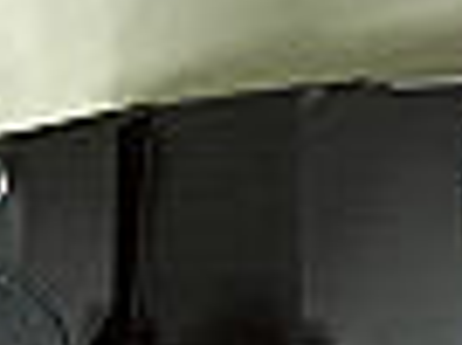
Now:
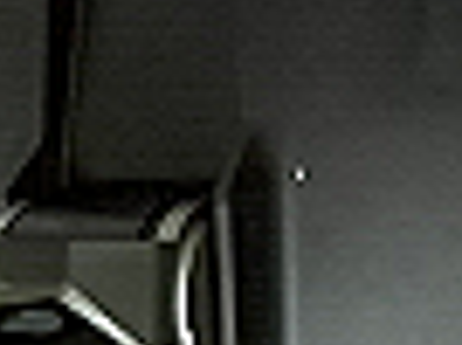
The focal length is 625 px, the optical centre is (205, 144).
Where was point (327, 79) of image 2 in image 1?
[388, 290]
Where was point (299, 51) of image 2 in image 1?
[360, 259]
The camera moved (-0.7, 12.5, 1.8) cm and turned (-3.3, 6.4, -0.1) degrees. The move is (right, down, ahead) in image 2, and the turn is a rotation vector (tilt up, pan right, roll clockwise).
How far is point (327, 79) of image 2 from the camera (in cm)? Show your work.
In image 1: (388, 290)
Lens distortion: small
Corrected for the turn = (388, 290) rotated by (3.3, -6.4, 0.1) degrees = (312, 250)
Parallax in y = 250 - 79 = 171 px
Pixels from centre = 250 - 144 = 106 px
Depth = (focal length · move down - pixels from centre · move ahead) / parallax = (625 · 12.5 - 106 · 1.8) / 171 = (7812.5 - 190.8) / 171 = 7621.7 / 171 = 44.6 cm
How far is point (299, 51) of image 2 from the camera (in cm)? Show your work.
In image 1: (360, 259)
Lens distortion: small
Corrected for the turn = (360, 259) rotated by (3.3, -6.4, 0.1) degrees = (286, 220)
Parallax in y = 220 - 51 = 169 px
Pixels from centre = 220 - 144 = 76 px
Depth = (focal length · move down - pixels from centre · move ahead) / parallax = (625 · 12.5 - 76 · 1.8) / 169 = (7812.5 - 136.8) / 169 = 7675.7 / 169 = 45.4 cm
